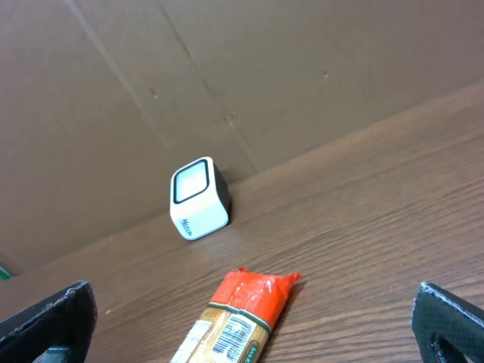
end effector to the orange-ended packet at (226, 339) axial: 134 millimeters
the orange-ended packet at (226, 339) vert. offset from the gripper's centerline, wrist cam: down 180 millimeters
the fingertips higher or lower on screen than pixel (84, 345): higher
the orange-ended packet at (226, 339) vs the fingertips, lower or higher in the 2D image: lower
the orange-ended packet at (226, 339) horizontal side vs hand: left
